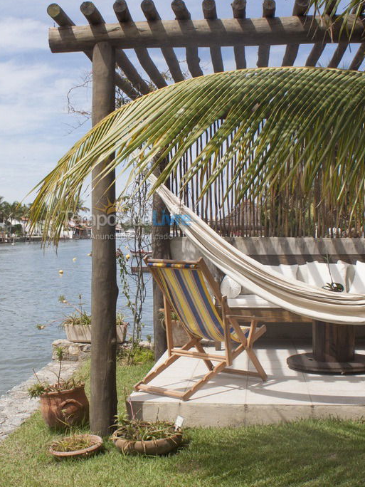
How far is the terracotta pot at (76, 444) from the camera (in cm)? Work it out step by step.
Endpoints: (48, 448), (103, 443)
Real span ≈ 32.5 cm
Apparent span = √((103 - 48)² + (448 - 443)²) = 55 px
Focal length ≈ 590 px
Distance = focal length × real span / apparent span = 590 × 32.5 / 55 = 348.6 cm
